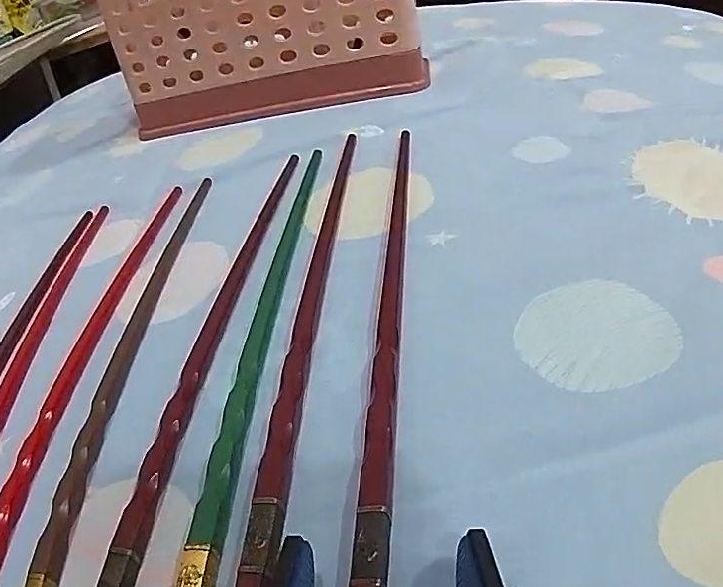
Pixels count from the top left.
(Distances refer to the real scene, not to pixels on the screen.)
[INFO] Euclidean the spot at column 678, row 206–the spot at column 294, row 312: 149 millimetres.
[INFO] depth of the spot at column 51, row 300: 240 millimetres.
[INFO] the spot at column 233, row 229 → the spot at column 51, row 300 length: 84 millimetres.
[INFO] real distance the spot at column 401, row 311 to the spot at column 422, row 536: 78 millimetres.
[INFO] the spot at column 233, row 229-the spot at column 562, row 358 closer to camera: The spot at column 562, row 358.
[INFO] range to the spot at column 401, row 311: 190 millimetres.
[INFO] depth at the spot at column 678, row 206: 212 millimetres.
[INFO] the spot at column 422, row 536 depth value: 129 millimetres.
